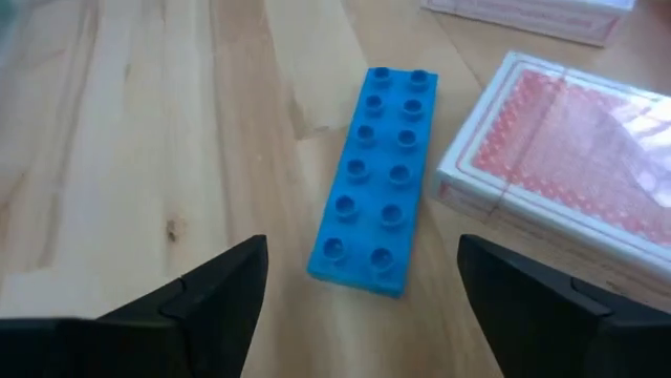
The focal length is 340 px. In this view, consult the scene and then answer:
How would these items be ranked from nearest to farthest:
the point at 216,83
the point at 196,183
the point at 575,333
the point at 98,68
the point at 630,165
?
the point at 575,333, the point at 630,165, the point at 196,183, the point at 216,83, the point at 98,68

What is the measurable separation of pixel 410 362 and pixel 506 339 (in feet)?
0.11

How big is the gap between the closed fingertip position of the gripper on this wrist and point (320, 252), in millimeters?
17

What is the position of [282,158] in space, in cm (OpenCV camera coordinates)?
(-2.4, -1.5, 14.9)

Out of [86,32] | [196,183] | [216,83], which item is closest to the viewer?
[196,183]

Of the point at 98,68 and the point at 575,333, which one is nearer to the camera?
the point at 575,333

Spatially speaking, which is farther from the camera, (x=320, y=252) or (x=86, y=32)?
(x=86, y=32)

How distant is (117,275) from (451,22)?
7.67 inches

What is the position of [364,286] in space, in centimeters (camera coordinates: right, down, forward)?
(0.9, 3.1, 11.1)

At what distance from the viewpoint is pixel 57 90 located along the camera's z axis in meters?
0.20

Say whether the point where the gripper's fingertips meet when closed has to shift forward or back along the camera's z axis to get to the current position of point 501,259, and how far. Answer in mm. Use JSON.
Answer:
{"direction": "back", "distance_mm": 24}

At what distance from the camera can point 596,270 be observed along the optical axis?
108mm

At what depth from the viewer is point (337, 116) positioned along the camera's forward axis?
0.16 meters

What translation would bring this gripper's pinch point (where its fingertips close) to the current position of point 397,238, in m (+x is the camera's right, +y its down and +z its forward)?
(0.010, -0.004, 0.004)

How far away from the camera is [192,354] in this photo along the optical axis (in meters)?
0.06

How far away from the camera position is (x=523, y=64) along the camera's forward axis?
0.13m

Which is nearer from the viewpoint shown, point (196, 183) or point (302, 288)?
point (302, 288)

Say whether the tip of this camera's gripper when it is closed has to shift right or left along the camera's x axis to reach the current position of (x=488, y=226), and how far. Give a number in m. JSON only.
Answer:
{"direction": "right", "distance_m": 0.044}

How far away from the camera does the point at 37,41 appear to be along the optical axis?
0.22 metres

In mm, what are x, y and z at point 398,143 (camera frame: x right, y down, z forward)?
(23, -19, 130)

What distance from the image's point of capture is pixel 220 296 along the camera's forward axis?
0.234 ft

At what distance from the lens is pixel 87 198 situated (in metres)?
0.15

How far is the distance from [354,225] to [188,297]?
6.4cm

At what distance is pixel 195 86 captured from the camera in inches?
7.07

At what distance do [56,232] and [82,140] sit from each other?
52mm

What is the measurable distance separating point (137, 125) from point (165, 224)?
0.06 m

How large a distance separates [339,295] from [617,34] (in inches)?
6.37
